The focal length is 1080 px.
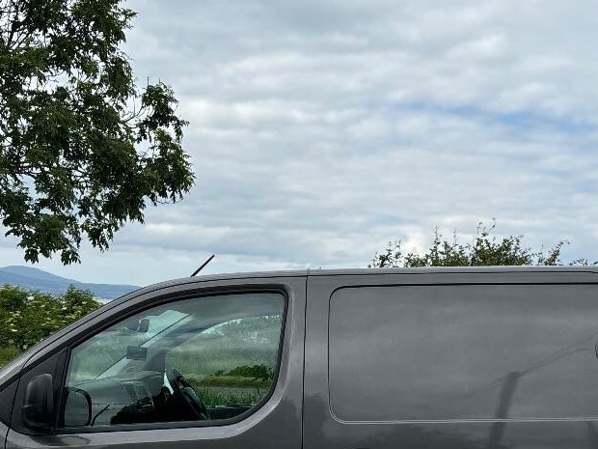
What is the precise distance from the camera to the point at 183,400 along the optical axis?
4.55 metres

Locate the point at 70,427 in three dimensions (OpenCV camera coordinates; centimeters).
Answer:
(-95, 85, 450)

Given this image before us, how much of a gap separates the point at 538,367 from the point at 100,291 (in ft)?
102

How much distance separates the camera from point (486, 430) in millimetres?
4263

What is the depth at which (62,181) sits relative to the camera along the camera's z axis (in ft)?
46.7

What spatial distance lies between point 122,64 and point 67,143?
5.68 ft

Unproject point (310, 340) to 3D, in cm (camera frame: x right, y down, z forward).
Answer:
(5, 49, 450)

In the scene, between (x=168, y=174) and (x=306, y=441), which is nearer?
(x=306, y=441)

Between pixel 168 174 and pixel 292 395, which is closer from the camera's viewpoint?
pixel 292 395

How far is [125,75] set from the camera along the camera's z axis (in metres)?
15.7

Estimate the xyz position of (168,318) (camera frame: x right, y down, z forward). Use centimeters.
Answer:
(-57, 41, 472)

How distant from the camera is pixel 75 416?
4.52 metres

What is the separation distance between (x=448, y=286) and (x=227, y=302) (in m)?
0.98

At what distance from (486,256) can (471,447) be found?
26903mm

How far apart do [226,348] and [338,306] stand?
0.53 metres

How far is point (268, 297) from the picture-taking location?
4.67m

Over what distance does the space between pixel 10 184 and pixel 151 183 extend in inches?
82.1

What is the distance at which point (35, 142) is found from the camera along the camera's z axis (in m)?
14.3

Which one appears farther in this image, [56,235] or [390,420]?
[56,235]

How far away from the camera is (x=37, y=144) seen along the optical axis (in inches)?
560

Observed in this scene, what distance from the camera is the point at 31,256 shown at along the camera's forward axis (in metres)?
14.4
